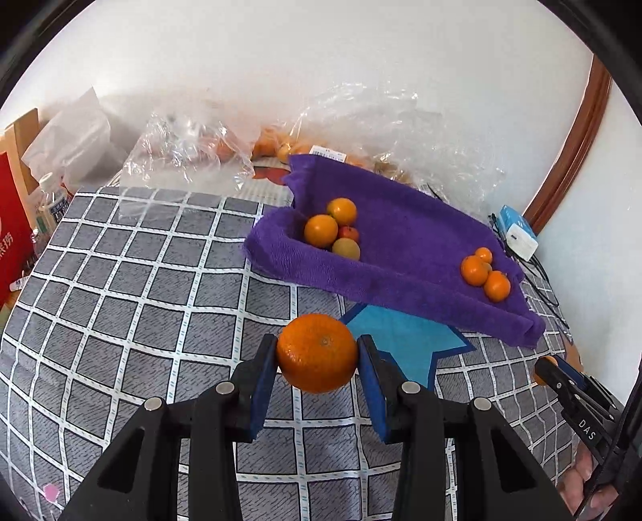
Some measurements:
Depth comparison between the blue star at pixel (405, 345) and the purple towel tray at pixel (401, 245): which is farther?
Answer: purple towel tray
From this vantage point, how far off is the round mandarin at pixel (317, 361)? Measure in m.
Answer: 0.100
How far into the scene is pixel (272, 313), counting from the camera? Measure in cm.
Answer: 19.0
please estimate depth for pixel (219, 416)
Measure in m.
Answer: 0.061
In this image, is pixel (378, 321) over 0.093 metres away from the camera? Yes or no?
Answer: yes
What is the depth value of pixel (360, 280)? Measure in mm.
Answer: 202
